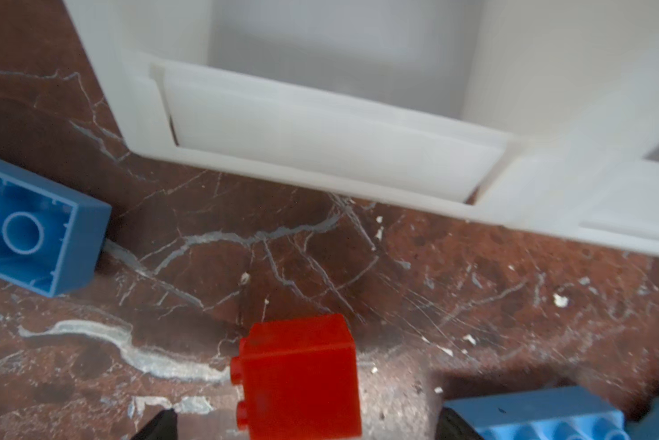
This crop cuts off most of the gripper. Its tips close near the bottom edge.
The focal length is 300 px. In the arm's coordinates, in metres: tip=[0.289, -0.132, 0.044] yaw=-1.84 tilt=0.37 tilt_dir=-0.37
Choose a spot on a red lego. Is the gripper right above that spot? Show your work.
Red lego: pixel (294, 368)
Where the gripper would land: (302, 416)
Offset right in the picture ≈ -0.003 m
Offset up in the picture ≈ 0.016 m
Picture right, in the arm's axes = (cos(yaw), sin(yaw)) = (cos(-1.84), sin(-1.84)) = (-0.266, -0.964)
Picture up, in the arm's axes = (-sin(yaw), cos(yaw)) = (0.964, -0.266)
Move = offset right · picture right + offset up · picture up = -0.003 · (-0.266, -0.964) + 0.016 · (0.964, -0.266) = (0.016, -0.001) m
Target = tip + move = (0.289, -0.132) + (0.016, -0.001) = (0.305, -0.133) m
Length of the move = √(0.016² + (-0.001)²) = 0.016 m
Lined up (within 0.02 m)? 0.016 < 0.02, so yes
